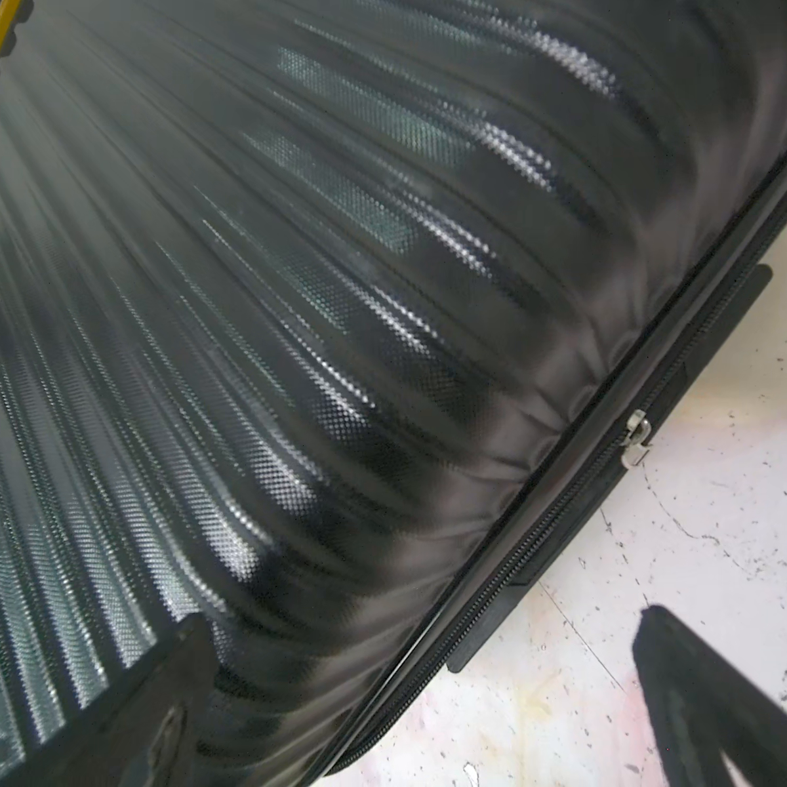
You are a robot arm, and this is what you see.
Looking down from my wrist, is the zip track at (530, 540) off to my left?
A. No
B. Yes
A. No
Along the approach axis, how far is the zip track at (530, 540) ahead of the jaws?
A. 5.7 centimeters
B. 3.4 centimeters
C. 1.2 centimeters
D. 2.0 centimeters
A. 5.7 centimeters
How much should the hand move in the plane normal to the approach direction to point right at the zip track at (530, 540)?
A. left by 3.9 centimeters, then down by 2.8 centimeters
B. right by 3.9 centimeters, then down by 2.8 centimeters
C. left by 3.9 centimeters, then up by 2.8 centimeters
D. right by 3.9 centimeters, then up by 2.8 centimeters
B. right by 3.9 centimeters, then down by 2.8 centimeters
